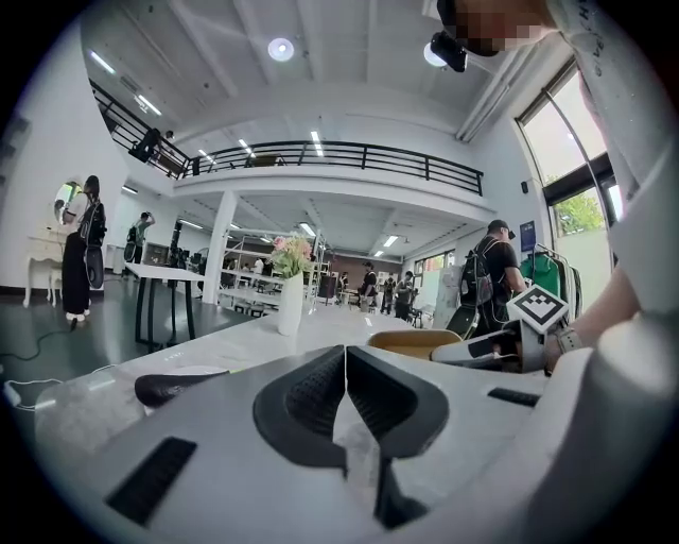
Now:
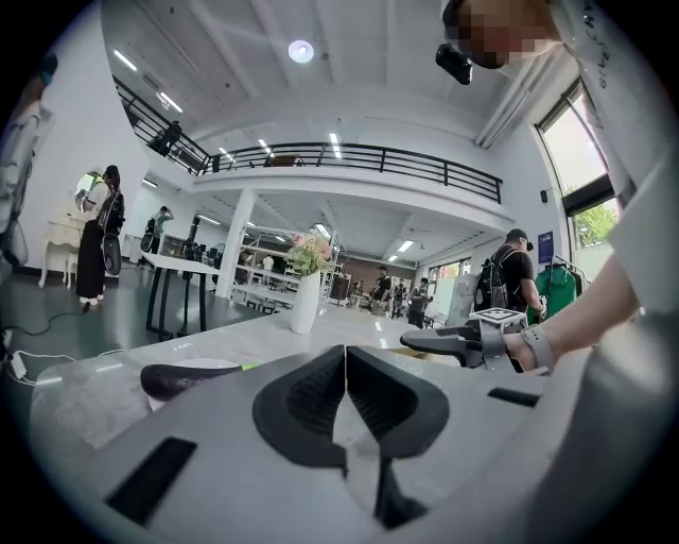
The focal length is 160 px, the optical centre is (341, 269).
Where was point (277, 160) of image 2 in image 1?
[258, 161]
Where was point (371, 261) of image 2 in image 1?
[357, 258]
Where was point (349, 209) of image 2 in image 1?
[333, 207]
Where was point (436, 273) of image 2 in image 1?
[422, 266]
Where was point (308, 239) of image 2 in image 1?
[288, 241]
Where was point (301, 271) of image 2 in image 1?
[284, 273]
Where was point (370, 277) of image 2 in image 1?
[357, 274]
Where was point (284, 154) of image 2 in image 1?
[265, 154]
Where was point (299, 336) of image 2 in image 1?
[287, 338]
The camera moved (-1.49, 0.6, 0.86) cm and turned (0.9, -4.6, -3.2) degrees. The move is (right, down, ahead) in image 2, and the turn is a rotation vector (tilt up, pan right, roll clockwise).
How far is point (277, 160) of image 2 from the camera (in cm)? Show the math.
Match in image 1: (258, 161)
Lens distortion: too large to triangulate
Depth by eye: about 306.4 cm
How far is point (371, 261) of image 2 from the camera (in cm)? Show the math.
Match in image 1: (357, 258)
Lens distortion: small
With the camera's turn undone = (357, 258) rotated by (-0.9, 4.6, 3.2) degrees = (371, 262)
Parallax in y = 262 - 261 = 1 px, too small to triangulate
Depth by eye: about 542.0 cm
